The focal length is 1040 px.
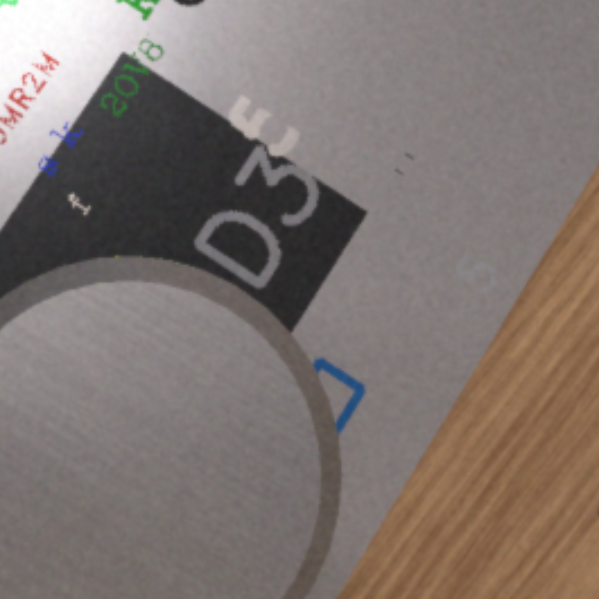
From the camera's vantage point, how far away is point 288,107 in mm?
285

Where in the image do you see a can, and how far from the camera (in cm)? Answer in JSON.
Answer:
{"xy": [125, 478], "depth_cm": 15.5}

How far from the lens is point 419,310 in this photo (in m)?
0.290

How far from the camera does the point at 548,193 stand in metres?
0.297

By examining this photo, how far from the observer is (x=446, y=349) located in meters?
0.291

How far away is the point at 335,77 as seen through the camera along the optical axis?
28.8cm

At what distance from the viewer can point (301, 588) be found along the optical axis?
16.1 centimetres

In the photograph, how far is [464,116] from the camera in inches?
11.57

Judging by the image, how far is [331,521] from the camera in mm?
163
